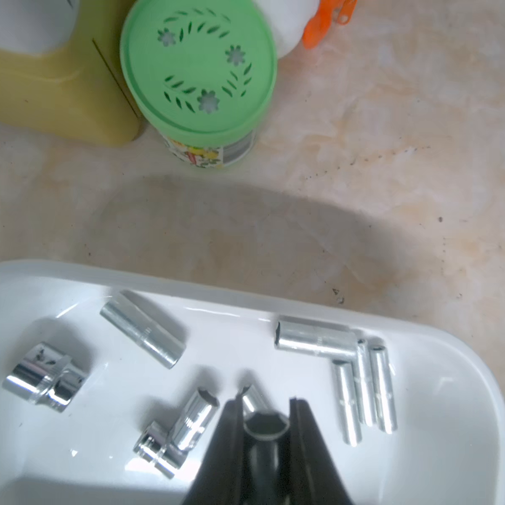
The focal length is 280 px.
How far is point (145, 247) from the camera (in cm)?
16.6
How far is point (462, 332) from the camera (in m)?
0.195
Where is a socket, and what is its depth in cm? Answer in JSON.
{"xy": [267, 429], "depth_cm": 7.0}
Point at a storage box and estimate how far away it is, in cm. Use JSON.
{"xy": [11, 277], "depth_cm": 10.1}
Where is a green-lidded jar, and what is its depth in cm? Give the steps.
Pixel: (199, 65)
Opposite edges: (126, 83), (275, 83)
Span in the image = 275 - 126 = 149 px
Actual span ~ 6.3 cm
Distance = focal length * actual span / span in the image = 280 * 6.3 / 149 = 11.8 cm
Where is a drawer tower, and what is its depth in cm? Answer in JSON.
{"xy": [11, 86], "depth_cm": 11.5}
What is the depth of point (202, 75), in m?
0.124
